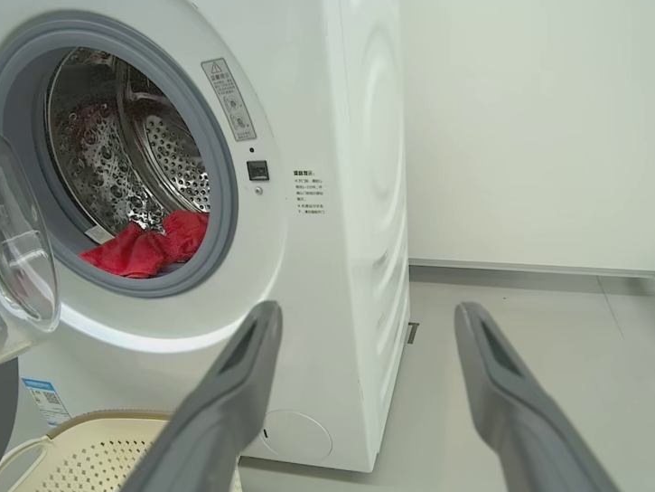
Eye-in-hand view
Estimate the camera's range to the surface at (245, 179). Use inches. 19
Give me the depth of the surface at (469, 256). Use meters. 1.03
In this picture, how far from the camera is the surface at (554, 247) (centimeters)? 97
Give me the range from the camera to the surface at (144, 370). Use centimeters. 63
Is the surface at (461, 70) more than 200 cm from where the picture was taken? No.
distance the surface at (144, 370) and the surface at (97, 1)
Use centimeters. 44
